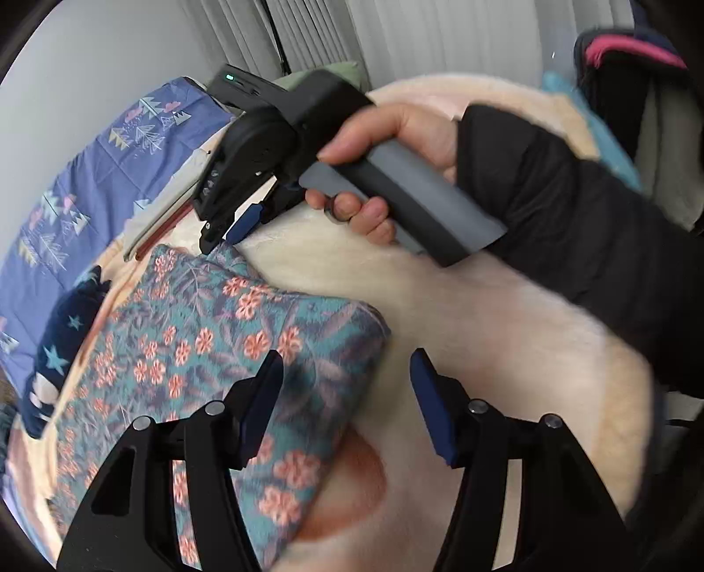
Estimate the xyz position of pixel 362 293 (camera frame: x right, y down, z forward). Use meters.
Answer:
(0.008, 0.005, 0.172)

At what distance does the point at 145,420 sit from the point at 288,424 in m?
0.075

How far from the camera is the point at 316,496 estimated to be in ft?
0.346

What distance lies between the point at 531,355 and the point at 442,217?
0.091 meters

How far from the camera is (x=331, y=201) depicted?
160mm

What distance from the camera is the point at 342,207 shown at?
15.5 cm

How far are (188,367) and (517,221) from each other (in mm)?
240

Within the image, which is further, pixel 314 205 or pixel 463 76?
pixel 463 76

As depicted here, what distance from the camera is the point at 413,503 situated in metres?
0.093

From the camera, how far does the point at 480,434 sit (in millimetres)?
62

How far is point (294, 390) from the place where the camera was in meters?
0.130

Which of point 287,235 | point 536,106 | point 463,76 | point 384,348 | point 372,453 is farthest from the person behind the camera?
point 463,76

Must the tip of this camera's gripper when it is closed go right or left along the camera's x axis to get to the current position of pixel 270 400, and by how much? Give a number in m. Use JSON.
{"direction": "left", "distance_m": 0.032}

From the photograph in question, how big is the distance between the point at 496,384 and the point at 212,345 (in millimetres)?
185

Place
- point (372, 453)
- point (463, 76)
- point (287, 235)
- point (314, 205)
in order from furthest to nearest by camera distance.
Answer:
point (463, 76) → point (287, 235) → point (314, 205) → point (372, 453)

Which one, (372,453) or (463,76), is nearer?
(372,453)

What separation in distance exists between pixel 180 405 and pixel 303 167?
0.614 feet

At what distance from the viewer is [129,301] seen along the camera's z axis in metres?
0.249

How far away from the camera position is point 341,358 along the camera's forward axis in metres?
0.129

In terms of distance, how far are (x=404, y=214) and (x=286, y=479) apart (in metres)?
0.154

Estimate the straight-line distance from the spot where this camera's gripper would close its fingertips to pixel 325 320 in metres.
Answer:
0.024

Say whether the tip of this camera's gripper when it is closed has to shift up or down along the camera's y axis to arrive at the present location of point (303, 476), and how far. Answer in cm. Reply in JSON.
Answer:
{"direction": "down", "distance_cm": 5.9}

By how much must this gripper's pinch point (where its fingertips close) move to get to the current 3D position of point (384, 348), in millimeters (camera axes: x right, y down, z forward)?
(19, -1, 16)

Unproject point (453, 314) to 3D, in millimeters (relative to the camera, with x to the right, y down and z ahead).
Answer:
(60, 16, 149)

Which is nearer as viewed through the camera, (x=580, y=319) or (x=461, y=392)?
(x=461, y=392)

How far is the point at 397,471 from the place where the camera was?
0.106 metres

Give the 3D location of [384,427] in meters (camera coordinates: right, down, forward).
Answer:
(0.017, 0.071, 0.122)
